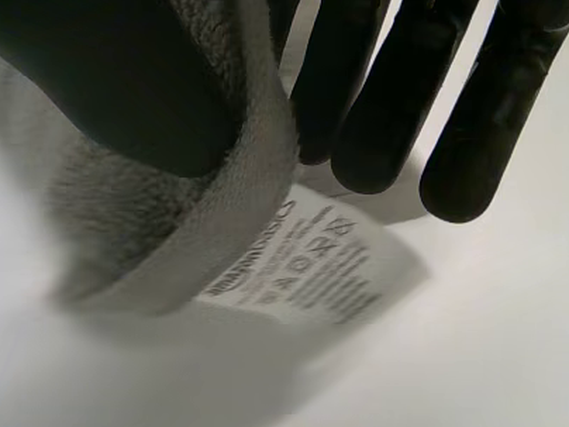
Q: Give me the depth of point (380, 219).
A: Roughly 30.7 cm.
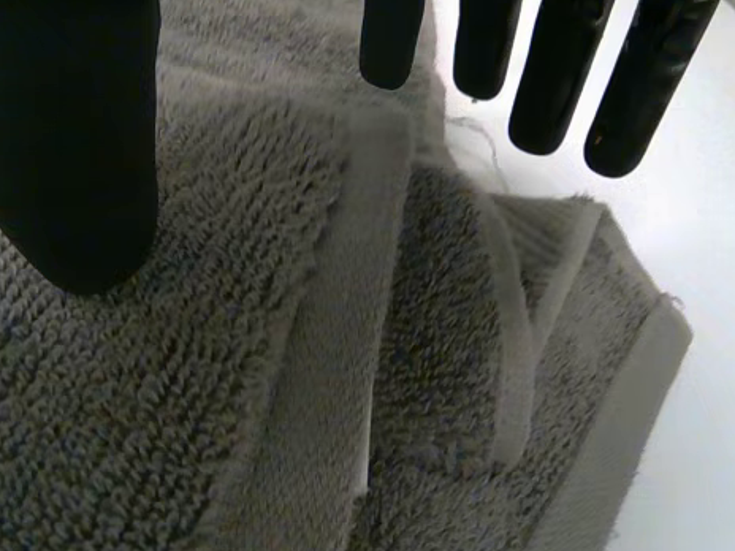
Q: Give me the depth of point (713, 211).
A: Roughly 27.8 cm.
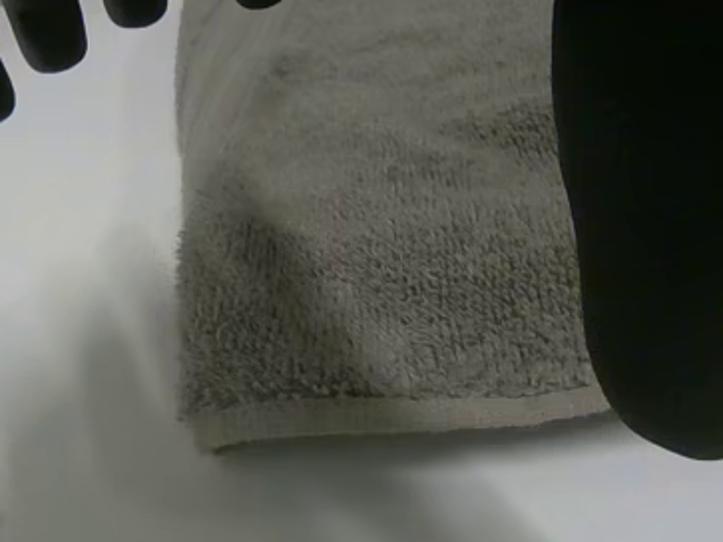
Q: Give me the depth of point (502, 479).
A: Roughly 17.7 cm.
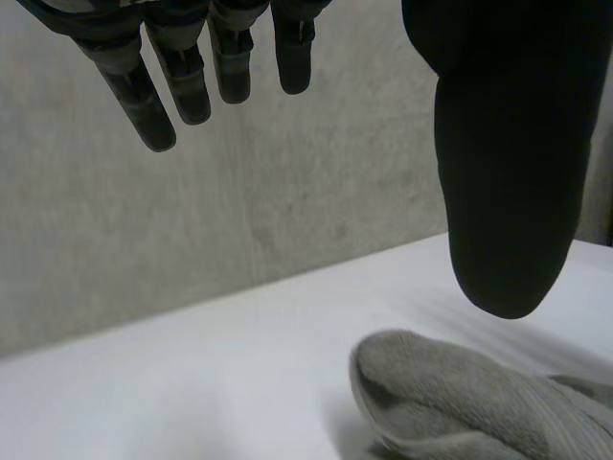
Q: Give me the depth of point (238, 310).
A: Roughly 69.2 cm.
